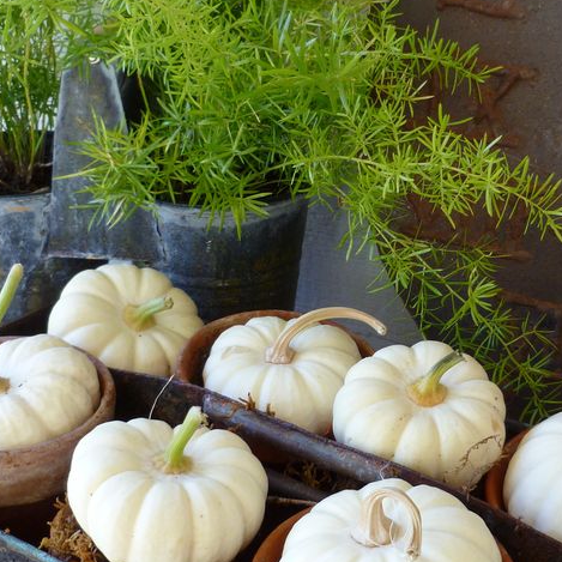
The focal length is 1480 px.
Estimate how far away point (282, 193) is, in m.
0.76
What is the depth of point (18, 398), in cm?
60.8
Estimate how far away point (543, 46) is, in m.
0.73
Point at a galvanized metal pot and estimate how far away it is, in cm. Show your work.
Pixel: (165, 228)
Endpoints: (53, 144), (294, 304)
Apparent size = √((294 − 53)² + (304 − 144)²) = 289 px
Physical size ≈ 14.7 cm
Distance from the camera = focal length × physical size ÷ apparent size = 1480 × 14.7 ÷ 289 = 75.3 cm
